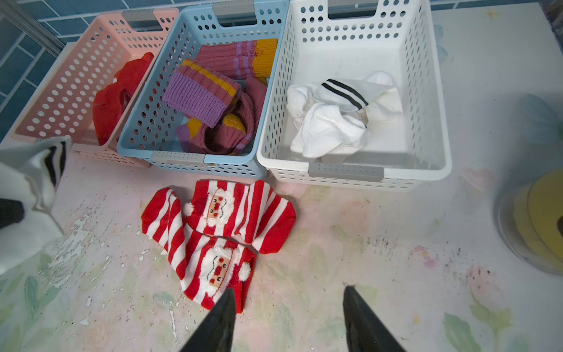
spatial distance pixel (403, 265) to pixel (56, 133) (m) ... 0.627
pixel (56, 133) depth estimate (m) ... 0.376
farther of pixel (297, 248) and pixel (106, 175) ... pixel (106, 175)
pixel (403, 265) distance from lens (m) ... 0.253
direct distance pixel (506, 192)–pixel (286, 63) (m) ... 0.359
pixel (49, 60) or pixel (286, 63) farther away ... pixel (49, 60)
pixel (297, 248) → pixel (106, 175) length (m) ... 0.390
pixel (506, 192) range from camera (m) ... 0.264
